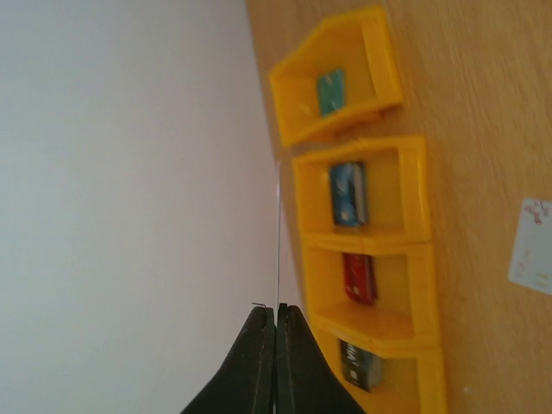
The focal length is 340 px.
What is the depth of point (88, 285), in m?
0.475
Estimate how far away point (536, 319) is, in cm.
32.3
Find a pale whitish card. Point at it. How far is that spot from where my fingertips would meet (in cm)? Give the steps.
Where the fingertips would meet: at (275, 324), depth ≈ 9.5 cm
Pale whitish card: at (531, 256), depth ≈ 32.0 cm
Forward = object depth - fingertip depth = 32.0 - 9.5 = 22.5 cm
Right of the fingertips ≈ 24.6 cm
Down from the fingertips ≈ 1.6 cm
Straight-line distance = √(forward² + right² + down²) = √(22.5² + 24.6² + 1.6²) = 33.4 cm
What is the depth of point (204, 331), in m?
0.552
